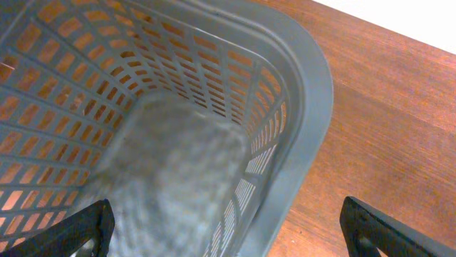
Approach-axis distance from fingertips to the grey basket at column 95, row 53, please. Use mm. 246 mm
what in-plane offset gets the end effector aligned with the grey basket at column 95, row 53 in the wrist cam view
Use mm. left by 176 mm; up by 28 mm
